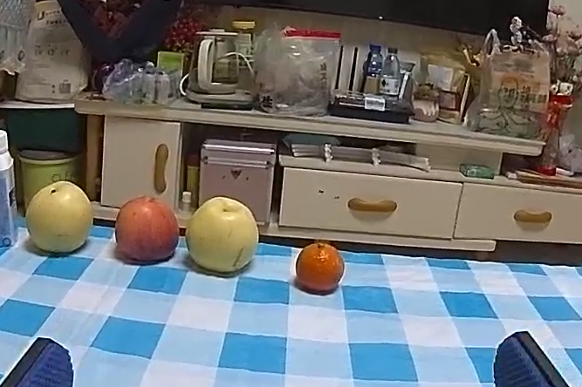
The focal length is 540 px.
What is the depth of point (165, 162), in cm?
159.1
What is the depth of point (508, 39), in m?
1.712
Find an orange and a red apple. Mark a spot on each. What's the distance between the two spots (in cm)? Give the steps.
Orange: pixel (319, 268), depth: about 55.9 cm
Red apple: pixel (145, 227), depth: about 57.6 cm
Gap across the image: about 19.4 cm
Depth gap = 57.6 - 55.9 = 1.7 cm
Straight-line distance = sqrt(gap across the image^2 + depth gap^2) = sqrt(19.4^2 + 1.7^2) = 19.5 cm
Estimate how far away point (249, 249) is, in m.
0.581
